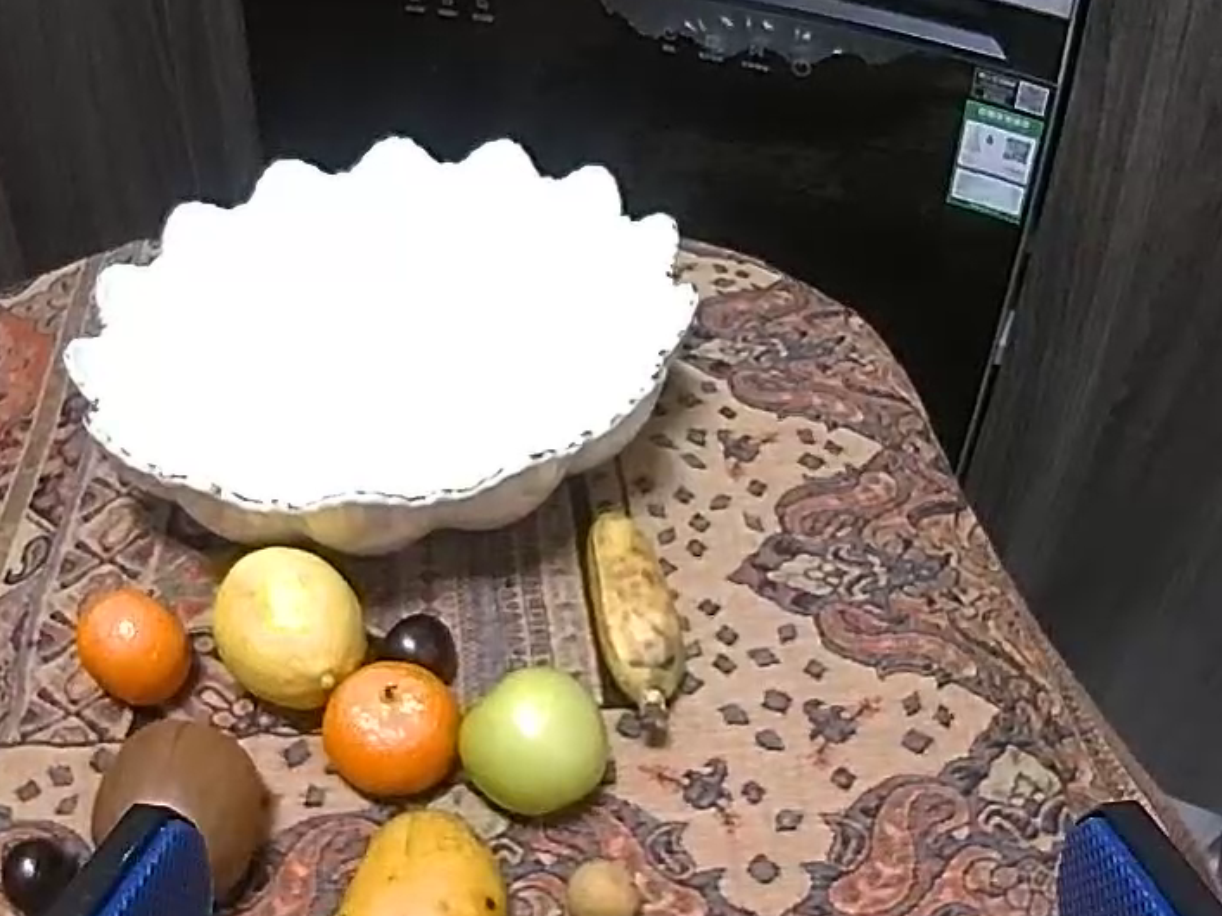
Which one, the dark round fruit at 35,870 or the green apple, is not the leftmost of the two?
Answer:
the green apple
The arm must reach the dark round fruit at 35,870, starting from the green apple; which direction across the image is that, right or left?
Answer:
left
